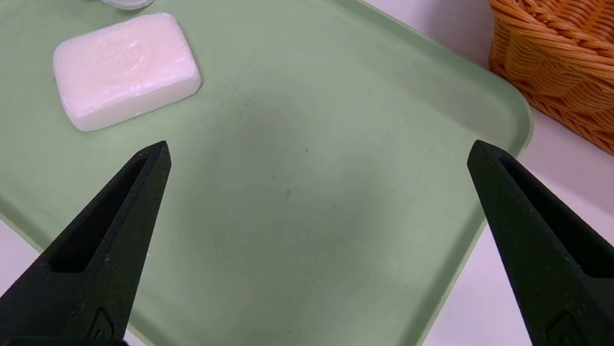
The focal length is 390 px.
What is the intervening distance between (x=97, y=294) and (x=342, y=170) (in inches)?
7.82

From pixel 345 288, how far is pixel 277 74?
0.153m

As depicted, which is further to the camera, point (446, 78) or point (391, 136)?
point (446, 78)

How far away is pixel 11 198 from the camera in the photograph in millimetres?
232

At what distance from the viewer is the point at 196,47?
0.283 metres

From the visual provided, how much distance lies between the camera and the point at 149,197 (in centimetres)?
10.0

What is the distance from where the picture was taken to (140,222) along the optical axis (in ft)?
0.305

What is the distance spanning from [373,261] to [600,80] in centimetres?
15.2

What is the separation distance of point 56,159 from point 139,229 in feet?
0.640

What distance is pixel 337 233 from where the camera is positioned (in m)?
0.242

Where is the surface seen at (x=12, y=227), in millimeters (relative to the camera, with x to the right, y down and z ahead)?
(-172, 32, 218)

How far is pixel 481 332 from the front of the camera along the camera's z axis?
23.2 centimetres

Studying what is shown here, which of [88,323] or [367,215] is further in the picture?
[367,215]

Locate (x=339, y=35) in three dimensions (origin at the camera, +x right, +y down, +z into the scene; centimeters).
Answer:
(2.4, -10.3, 29.6)

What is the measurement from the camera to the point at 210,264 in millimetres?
229

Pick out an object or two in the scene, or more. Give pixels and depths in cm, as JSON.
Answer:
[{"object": "tan basket", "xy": [570, 65], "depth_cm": 20.8}, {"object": "soap block", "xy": [128, 67], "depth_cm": 24.0}, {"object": "tray", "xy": [316, 102], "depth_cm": 27.4}]

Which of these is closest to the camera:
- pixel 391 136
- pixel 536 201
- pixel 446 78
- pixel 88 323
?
pixel 88 323

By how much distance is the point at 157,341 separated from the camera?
0.212 metres
